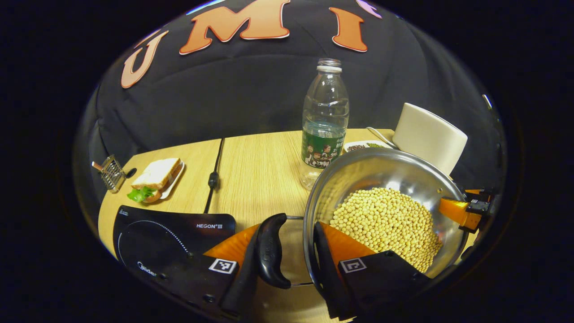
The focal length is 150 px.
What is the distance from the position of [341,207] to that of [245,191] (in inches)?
6.88

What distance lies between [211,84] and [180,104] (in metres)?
0.138

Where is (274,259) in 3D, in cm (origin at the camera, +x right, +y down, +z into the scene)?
(-0.9, 8.4, 8.5)

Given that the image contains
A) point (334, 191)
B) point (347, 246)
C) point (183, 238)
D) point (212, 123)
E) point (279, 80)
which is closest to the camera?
point (347, 246)

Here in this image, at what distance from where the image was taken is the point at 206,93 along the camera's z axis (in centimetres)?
33.3

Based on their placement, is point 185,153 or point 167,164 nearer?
point 167,164

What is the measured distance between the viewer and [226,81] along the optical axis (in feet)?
1.063

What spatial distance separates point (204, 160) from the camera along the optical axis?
331 mm

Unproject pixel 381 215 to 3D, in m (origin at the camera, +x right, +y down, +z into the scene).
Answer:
(0.150, 0.094, 0.173)

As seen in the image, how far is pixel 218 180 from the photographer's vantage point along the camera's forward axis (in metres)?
0.262

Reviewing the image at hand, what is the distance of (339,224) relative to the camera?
174mm

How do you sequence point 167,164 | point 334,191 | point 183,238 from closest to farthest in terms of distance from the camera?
point 183,238 < point 334,191 < point 167,164

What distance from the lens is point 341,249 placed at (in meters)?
0.081

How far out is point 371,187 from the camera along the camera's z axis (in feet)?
0.706

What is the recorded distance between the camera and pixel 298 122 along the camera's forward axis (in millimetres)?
460

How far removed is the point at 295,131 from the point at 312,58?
284 mm

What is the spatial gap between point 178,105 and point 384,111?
30.56 inches

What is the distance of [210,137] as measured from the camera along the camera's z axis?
44.2cm

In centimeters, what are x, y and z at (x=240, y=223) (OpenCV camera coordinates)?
(-7.4, 11.0, 19.9)

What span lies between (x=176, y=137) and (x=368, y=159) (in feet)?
1.929

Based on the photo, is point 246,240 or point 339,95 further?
point 339,95

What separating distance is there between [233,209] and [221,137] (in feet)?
1.085

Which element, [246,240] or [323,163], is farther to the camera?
[323,163]
